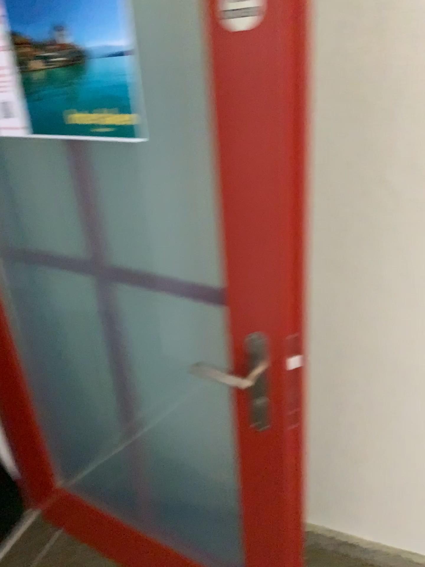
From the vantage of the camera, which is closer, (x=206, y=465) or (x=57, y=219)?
(x=57, y=219)

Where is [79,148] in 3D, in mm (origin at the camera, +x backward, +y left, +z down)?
(-1042, 290, -283)

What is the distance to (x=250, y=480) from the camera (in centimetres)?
105

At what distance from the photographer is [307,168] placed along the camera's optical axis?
1.07m

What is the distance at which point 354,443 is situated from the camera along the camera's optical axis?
56.6 inches

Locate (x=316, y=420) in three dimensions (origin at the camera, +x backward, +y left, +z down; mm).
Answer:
(-1460, -323, 442)

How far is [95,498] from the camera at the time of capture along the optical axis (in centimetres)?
160

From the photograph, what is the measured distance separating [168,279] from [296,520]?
24.1 inches

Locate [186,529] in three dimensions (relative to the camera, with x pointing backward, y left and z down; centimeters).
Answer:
(-144, 8, 76)

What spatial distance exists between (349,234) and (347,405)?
0.54m

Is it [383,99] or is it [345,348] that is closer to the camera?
[383,99]

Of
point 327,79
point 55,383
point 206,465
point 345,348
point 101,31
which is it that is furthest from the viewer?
point 55,383

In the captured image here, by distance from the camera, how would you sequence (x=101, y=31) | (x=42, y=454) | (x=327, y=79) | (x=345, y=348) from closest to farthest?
1. (x=101, y=31)
2. (x=327, y=79)
3. (x=345, y=348)
4. (x=42, y=454)

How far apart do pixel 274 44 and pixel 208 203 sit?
60 centimetres

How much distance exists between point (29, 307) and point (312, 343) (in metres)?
0.83

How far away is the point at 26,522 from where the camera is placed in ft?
5.89

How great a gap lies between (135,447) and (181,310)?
522 millimetres

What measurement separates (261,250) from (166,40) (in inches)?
26.6

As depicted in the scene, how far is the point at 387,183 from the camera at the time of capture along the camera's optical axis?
107 cm

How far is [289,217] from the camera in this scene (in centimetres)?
75

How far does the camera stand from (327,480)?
155cm

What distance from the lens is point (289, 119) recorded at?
687 mm

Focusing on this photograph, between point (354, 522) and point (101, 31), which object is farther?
point (354, 522)
